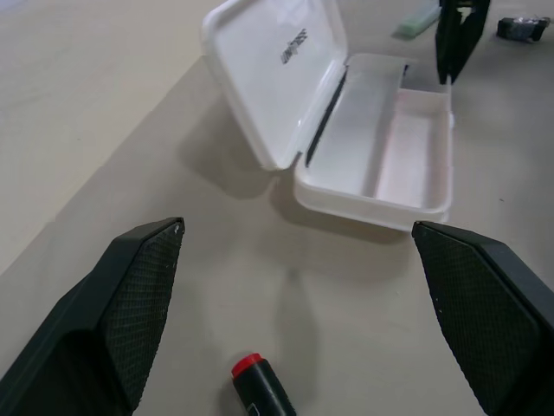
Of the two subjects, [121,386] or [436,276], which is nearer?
[121,386]

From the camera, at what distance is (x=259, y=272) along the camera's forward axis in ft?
0.661

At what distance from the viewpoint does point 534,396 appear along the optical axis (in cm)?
5.9

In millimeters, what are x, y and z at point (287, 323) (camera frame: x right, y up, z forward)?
(6, -60, 179)

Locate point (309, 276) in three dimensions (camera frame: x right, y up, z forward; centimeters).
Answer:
(1.9, -3.8, 19.6)

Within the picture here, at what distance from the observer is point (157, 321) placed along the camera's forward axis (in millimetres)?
80

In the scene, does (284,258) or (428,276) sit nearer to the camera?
(428,276)

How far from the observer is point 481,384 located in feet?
0.230

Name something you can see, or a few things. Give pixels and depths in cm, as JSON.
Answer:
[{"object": "pale green highlighter", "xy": [419, 16], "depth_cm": 38.0}]

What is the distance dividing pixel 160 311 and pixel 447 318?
7.0cm

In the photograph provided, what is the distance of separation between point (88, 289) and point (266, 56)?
184 millimetres

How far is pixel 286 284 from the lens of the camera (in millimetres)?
194

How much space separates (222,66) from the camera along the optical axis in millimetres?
173

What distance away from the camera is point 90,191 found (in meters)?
0.276

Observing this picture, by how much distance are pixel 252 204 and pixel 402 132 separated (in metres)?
0.132

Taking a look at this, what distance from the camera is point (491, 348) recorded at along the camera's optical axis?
0.068 m

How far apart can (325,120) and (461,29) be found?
128mm

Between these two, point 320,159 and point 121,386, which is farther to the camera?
point 320,159
